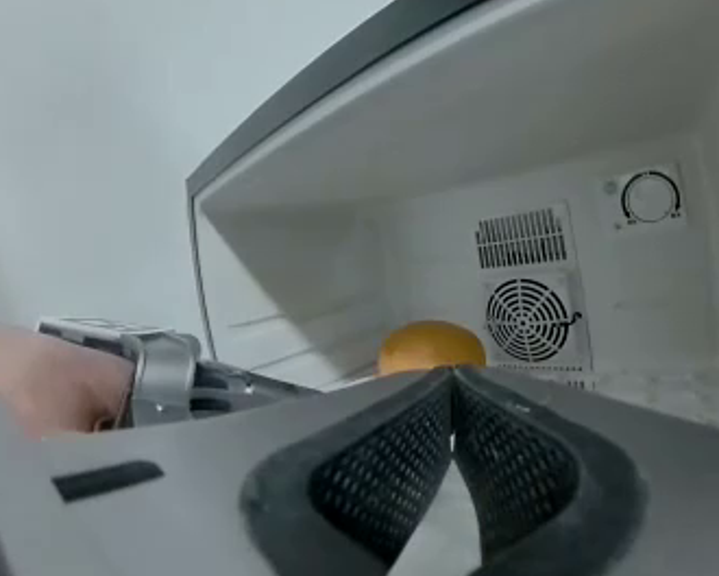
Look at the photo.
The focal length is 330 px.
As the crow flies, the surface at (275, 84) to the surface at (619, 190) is 680 mm.
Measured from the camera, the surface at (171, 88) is 495 mm away.
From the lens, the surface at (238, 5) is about 543 mm away.
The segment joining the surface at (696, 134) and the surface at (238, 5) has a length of 810 mm.
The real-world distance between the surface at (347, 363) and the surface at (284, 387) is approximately 153 mm.
